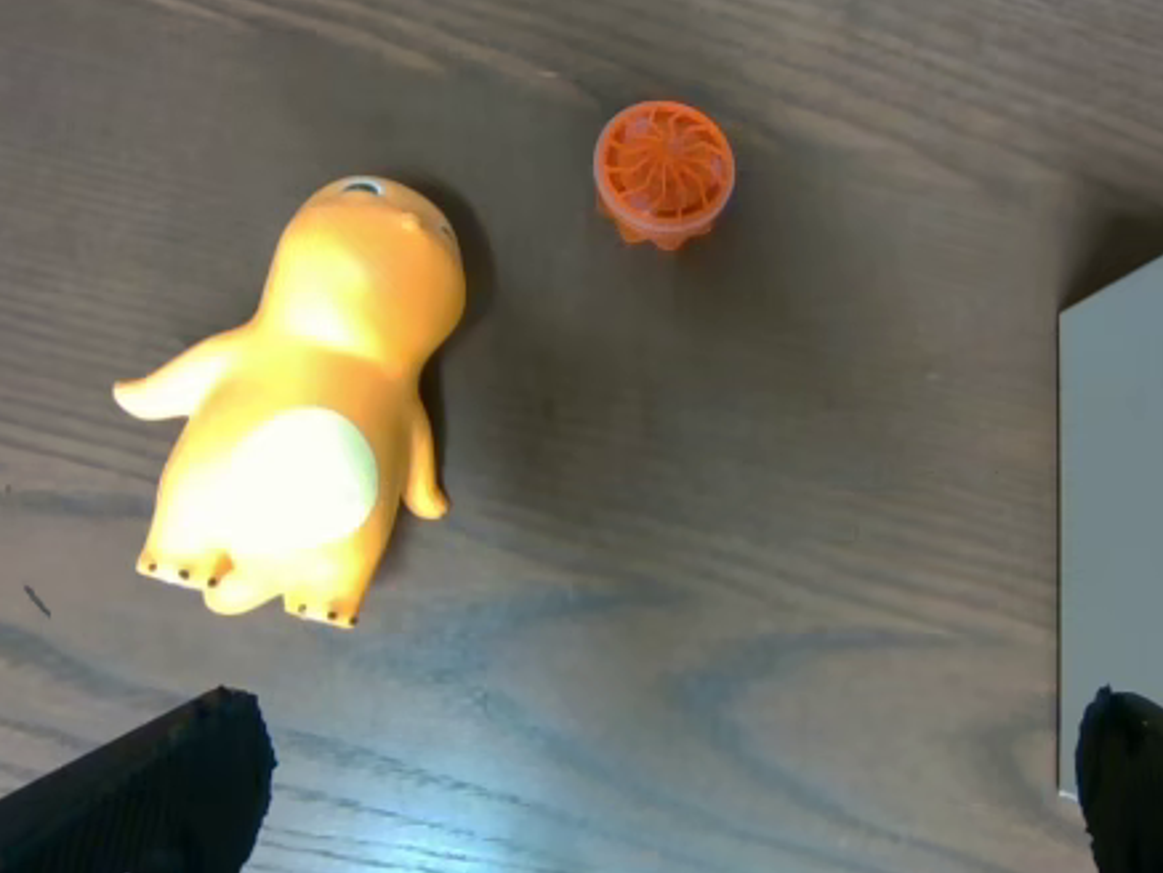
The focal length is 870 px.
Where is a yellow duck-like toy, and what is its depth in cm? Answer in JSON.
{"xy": [299, 459], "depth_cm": 24.1}
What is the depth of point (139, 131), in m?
0.317
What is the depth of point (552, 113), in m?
0.339
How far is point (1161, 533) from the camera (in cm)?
27.1
